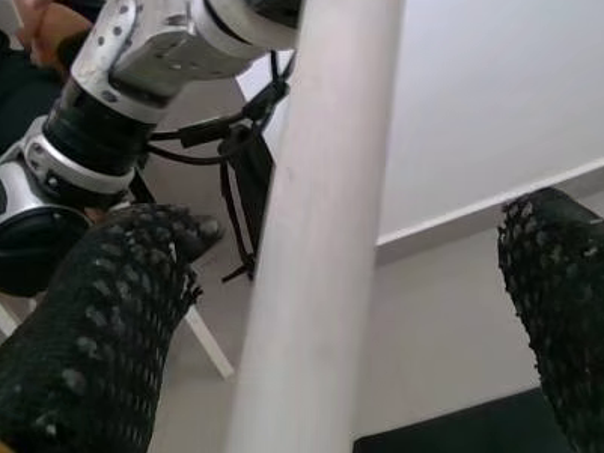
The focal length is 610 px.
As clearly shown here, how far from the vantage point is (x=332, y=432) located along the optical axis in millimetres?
124

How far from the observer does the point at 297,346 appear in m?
0.129

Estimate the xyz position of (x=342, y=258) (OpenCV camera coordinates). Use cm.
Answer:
(0.9, 0.7, 14.0)

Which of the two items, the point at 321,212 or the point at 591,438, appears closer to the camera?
the point at 591,438

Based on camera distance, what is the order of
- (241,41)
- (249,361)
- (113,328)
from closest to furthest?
(113,328) < (249,361) < (241,41)

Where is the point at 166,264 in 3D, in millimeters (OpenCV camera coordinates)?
(-19, 5, 87)

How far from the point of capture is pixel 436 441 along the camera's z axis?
31.0cm

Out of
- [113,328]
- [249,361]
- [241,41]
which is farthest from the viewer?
[241,41]

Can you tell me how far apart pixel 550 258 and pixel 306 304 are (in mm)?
60

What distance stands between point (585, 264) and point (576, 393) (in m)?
0.016

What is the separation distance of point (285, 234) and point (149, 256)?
6.0 centimetres

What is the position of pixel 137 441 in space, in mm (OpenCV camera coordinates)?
(-20, 26, 74)

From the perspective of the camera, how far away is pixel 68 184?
32.9cm

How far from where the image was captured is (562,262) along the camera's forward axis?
8.3cm

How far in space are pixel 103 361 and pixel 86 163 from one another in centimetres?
28.0

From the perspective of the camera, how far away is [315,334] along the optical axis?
0.131 metres

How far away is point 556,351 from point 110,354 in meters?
0.058

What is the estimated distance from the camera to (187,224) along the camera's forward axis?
9.5 cm

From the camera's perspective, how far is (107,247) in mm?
81

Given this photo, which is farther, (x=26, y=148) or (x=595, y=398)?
(x=26, y=148)

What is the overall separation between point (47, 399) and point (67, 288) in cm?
1.6

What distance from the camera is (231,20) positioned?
0.801 ft

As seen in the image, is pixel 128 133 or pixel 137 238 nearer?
pixel 137 238
